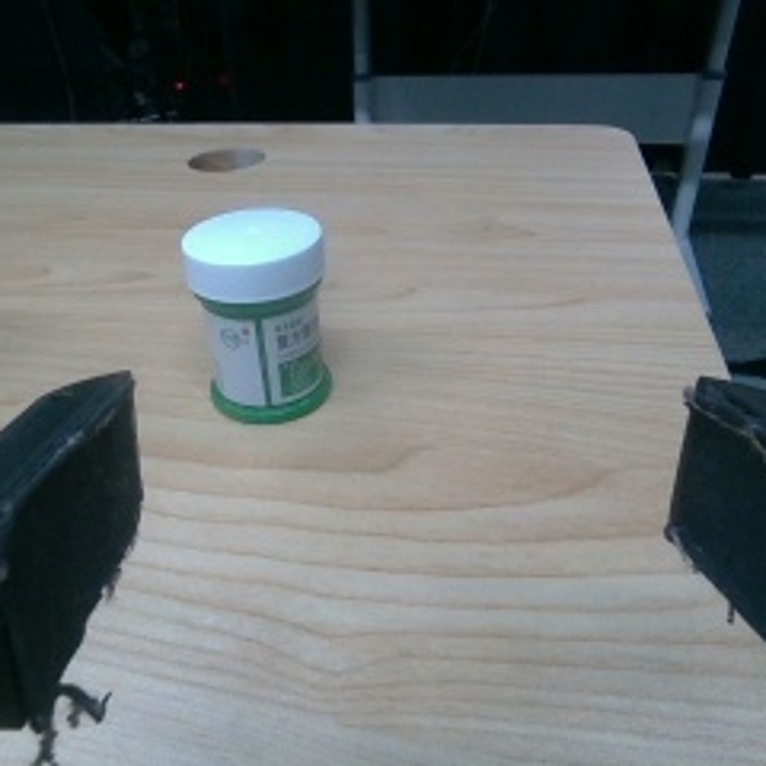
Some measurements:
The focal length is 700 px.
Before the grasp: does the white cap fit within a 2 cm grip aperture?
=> no
